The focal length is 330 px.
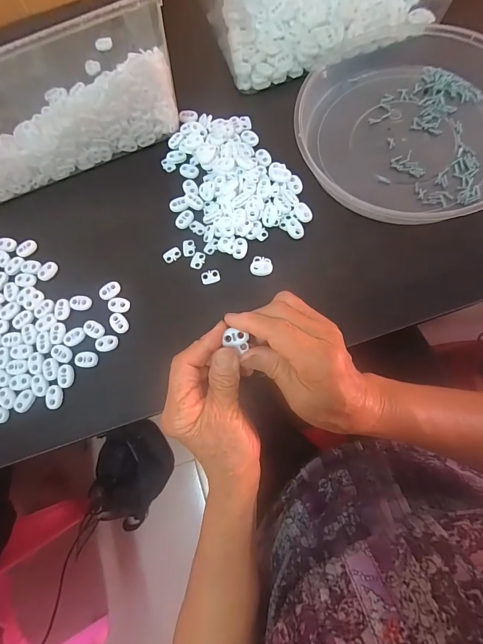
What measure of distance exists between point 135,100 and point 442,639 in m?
0.479

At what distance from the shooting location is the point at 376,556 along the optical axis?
24.1 cm

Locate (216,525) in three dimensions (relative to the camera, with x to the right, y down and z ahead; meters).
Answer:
(-0.019, 0.158, 0.255)

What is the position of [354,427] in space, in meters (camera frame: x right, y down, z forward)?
(0.084, 0.079, 0.244)

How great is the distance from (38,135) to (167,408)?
1.061ft

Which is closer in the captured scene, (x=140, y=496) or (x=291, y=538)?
(x=291, y=538)

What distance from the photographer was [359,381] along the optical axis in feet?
0.812

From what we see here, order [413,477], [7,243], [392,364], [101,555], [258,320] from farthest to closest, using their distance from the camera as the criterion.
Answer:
[101,555] > [392,364] > [7,243] > [413,477] > [258,320]

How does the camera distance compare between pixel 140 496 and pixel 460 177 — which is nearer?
pixel 460 177

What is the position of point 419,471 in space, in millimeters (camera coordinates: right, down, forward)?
(176, 148, 325)

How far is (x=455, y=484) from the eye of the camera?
1.011 ft

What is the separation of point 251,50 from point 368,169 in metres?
0.202

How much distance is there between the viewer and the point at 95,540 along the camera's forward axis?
0.936 meters

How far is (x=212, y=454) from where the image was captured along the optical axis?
23.7 centimetres

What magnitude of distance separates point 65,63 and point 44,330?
35.1 centimetres

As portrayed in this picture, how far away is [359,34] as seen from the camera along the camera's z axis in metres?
0.375

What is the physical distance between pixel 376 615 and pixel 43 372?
33.2cm

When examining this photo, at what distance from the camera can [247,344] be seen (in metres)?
0.255

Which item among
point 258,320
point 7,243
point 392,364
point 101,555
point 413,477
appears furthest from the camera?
point 101,555

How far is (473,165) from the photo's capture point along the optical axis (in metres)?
0.342

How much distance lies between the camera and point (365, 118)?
369 millimetres

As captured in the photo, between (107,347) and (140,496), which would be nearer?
(107,347)

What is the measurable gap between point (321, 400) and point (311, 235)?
0.184m
